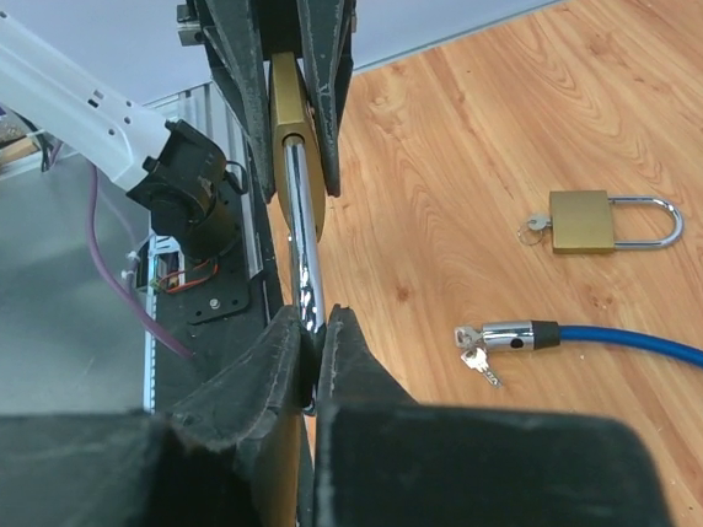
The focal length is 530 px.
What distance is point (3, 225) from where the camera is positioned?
2.295 ft

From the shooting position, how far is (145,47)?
70.6cm

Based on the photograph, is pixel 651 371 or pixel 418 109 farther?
pixel 418 109

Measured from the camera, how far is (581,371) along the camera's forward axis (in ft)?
1.412

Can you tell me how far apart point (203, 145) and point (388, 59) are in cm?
39.8

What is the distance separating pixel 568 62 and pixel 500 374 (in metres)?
0.399

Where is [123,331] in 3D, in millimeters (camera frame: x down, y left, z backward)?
(72, 244, -555)

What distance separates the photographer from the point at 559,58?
2.076 ft

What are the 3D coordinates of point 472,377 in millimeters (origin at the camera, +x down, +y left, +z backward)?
(96, -101, -447)

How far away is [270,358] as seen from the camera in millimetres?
104

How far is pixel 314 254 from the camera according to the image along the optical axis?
142 mm

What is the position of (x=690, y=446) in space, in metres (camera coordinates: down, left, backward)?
(0.131, -0.242, -0.385)

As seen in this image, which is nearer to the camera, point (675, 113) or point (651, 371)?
point (651, 371)

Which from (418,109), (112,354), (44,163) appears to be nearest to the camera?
(112,354)

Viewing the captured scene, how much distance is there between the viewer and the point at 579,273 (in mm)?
477

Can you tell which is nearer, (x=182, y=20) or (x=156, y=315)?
(x=182, y=20)

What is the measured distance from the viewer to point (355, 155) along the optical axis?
24.42 inches

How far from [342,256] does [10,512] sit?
0.516m

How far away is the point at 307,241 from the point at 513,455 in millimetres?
113

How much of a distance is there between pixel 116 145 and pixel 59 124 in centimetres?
4.6

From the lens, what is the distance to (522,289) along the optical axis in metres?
0.481

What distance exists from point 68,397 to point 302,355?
49.7 centimetres

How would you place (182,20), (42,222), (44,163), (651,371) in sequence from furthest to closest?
(44,163), (42,222), (651,371), (182,20)
